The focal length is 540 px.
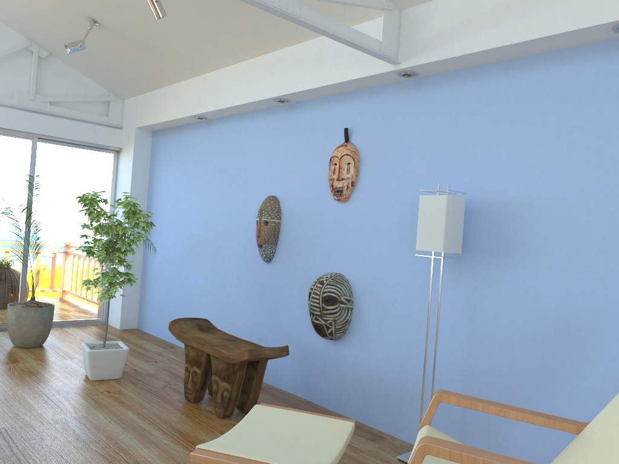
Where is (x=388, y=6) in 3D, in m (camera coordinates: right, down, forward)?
(0.45, -1.29, 3.07)

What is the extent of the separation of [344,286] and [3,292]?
377cm

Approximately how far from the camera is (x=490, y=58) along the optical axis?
285 centimetres

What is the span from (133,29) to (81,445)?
3299 millimetres

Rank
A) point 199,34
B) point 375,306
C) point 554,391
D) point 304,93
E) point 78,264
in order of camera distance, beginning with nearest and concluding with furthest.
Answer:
point 554,391, point 375,306, point 304,93, point 199,34, point 78,264

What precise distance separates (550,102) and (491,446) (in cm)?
179

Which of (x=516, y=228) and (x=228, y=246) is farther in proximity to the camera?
(x=228, y=246)

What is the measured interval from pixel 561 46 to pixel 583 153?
54 cm

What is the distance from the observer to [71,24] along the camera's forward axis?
4.80 metres

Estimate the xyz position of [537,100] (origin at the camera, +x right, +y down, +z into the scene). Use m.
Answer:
(1.16, -0.67, 2.73)

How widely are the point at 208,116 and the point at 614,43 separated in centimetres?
341

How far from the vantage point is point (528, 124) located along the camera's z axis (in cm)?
275

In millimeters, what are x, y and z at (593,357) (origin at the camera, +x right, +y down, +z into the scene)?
(1304, 578, 2458)

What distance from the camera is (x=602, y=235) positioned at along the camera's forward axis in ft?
8.07

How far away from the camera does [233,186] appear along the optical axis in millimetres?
4714

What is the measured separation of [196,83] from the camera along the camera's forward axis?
4.90m

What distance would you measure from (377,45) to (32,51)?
4062 millimetres

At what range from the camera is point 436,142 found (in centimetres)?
317

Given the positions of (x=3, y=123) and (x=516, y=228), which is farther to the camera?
(x=3, y=123)

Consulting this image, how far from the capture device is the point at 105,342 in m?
4.04

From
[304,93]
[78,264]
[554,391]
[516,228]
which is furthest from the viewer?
[78,264]

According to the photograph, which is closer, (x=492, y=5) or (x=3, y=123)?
(x=492, y=5)

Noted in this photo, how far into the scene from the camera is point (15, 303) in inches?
192
